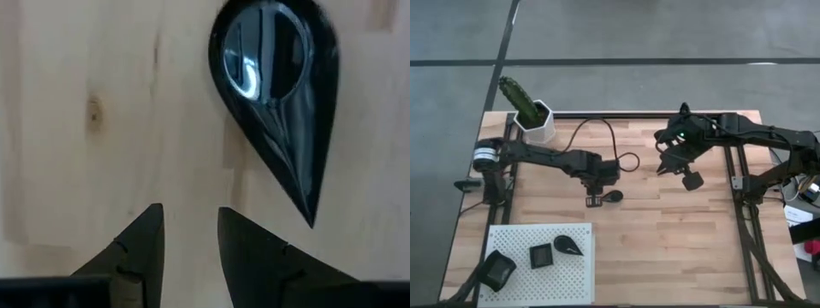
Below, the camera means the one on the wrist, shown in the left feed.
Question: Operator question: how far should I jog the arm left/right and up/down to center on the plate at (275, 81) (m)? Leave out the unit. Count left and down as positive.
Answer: -0.033, -0.047

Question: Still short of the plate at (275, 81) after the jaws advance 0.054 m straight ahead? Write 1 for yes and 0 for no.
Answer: 0

